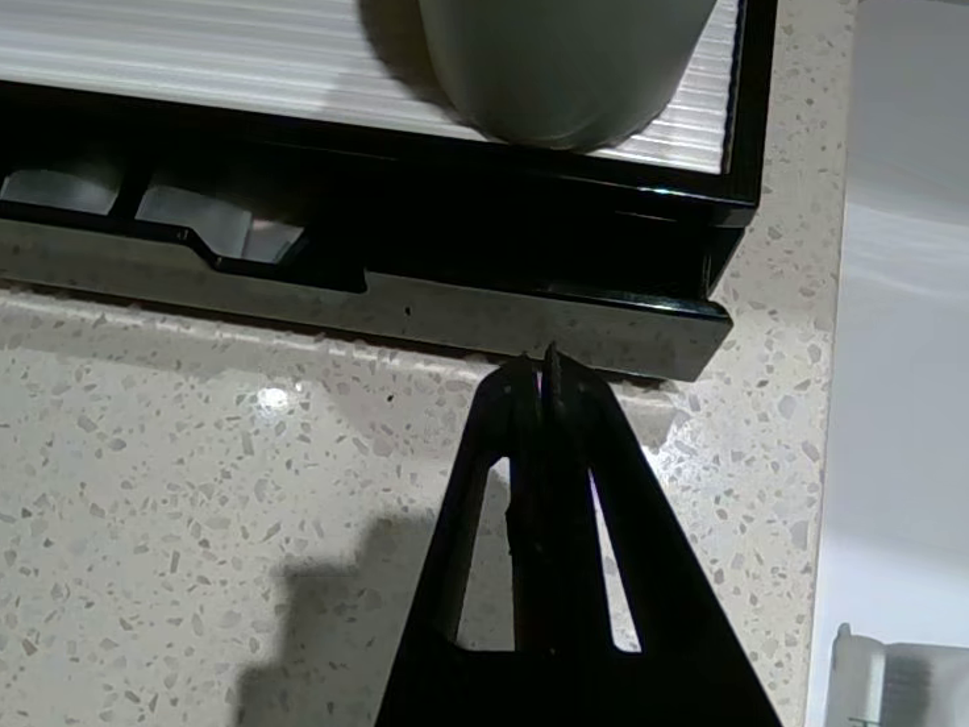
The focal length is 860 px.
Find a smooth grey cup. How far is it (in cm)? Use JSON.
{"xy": [558, 21], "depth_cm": 15.1}
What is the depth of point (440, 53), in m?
0.180
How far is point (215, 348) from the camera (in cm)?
25.5
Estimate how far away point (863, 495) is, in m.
0.375
